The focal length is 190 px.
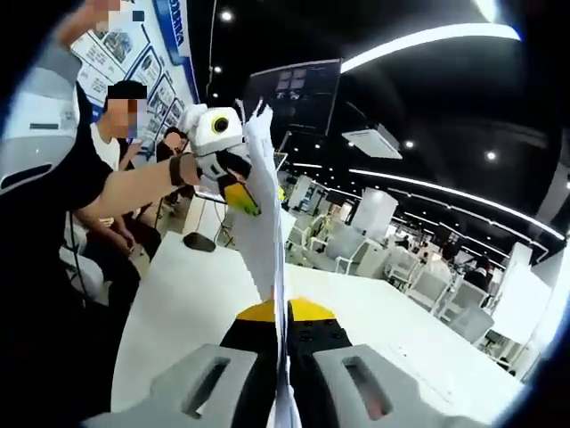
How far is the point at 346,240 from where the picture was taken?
248.7 centimetres

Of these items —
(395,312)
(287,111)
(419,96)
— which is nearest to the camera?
(395,312)

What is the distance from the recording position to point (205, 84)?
11.494ft

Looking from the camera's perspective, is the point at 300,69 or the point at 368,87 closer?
the point at 300,69

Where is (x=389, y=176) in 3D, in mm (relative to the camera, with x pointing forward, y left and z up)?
(4393, -2792, 1090)

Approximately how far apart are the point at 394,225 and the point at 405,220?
422 millimetres

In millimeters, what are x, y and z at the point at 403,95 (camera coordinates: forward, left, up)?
(1775, -1616, 1649)

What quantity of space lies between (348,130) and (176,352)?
12.022 ft

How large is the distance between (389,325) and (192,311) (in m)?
0.586

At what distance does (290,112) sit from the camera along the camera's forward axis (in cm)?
71.8

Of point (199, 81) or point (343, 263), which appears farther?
point (199, 81)

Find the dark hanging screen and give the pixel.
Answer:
[298, 89]

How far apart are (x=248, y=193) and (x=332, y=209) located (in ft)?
17.317

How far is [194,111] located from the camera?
219 millimetres

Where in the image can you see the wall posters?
[134, 53]

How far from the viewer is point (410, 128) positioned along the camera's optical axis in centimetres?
237.1

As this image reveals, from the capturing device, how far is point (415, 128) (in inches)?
89.84

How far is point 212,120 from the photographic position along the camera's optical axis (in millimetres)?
222

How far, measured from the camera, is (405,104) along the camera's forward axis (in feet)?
6.302
